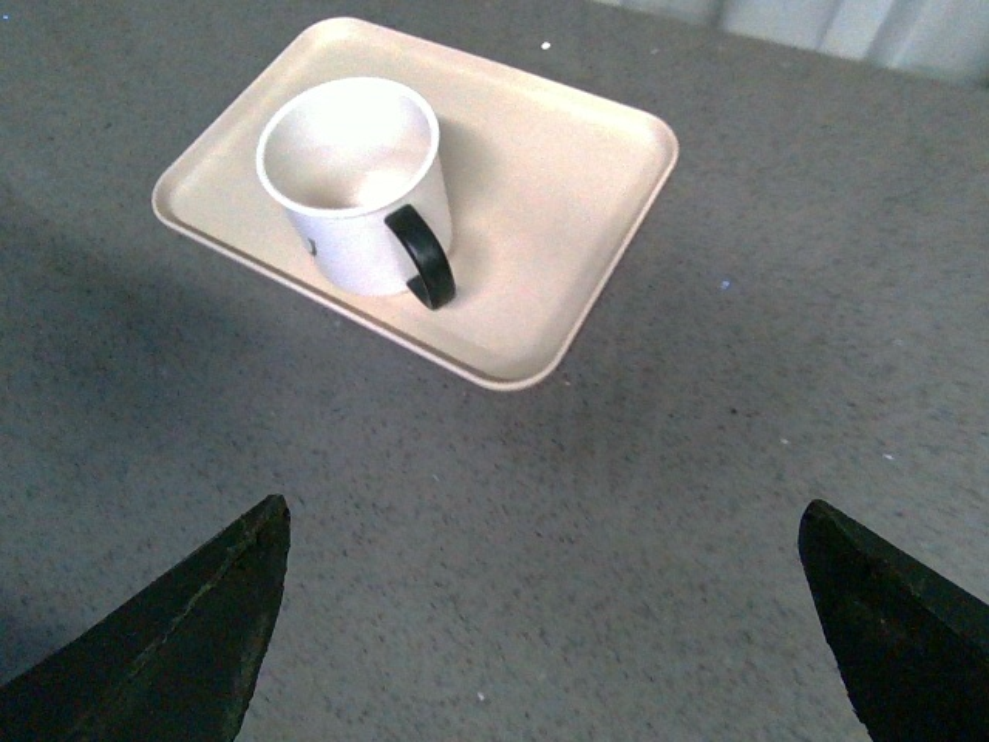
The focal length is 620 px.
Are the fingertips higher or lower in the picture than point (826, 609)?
Higher.
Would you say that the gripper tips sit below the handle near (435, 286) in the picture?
Yep.
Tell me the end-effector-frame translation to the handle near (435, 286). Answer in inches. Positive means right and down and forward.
[-1.6, 1.9, 8.7]
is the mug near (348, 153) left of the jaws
Yep.
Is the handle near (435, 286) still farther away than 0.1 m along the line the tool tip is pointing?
Yep.
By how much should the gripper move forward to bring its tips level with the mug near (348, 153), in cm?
30.5
